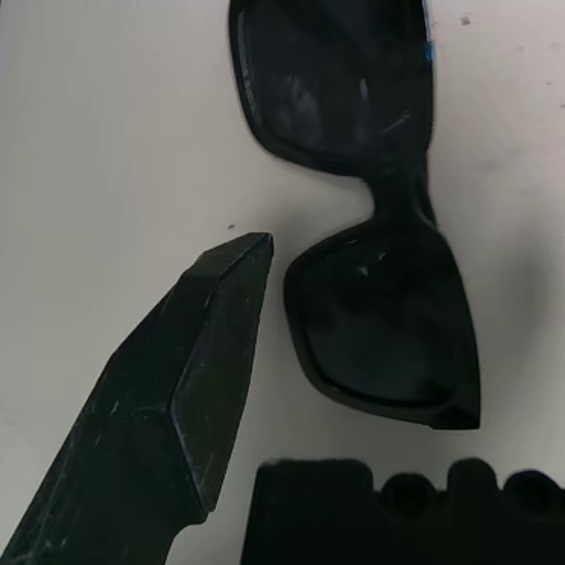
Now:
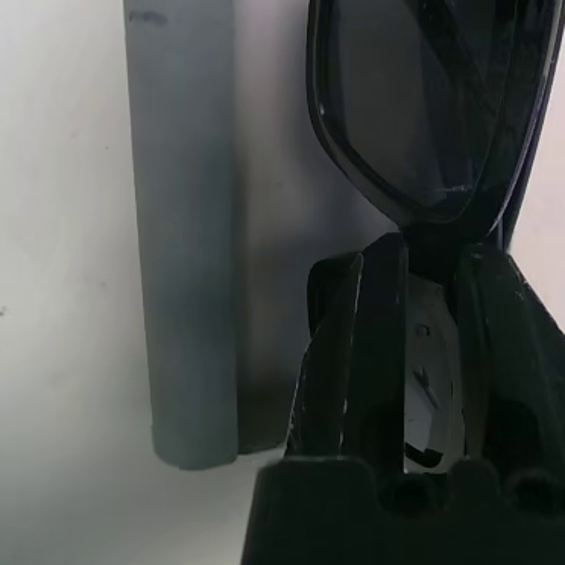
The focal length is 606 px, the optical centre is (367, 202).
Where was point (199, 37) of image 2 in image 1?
out of view
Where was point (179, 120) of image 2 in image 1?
out of view
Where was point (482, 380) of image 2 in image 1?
on the gripper
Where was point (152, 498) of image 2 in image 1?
out of view
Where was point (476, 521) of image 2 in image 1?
on the gripper
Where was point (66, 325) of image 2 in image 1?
out of view
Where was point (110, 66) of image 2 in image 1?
out of view
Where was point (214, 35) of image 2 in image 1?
out of view
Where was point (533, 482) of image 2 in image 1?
on the gripper
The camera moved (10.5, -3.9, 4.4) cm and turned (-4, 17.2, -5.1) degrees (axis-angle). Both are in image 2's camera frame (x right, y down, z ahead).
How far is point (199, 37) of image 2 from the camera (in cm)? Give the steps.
Same point in image 1: out of view, so can't triangulate
Estimated depth ≈ 12.9 cm
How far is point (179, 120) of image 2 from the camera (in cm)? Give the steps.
Same point in image 1: out of view, so can't triangulate
Estimated depth ≈ 13.4 cm
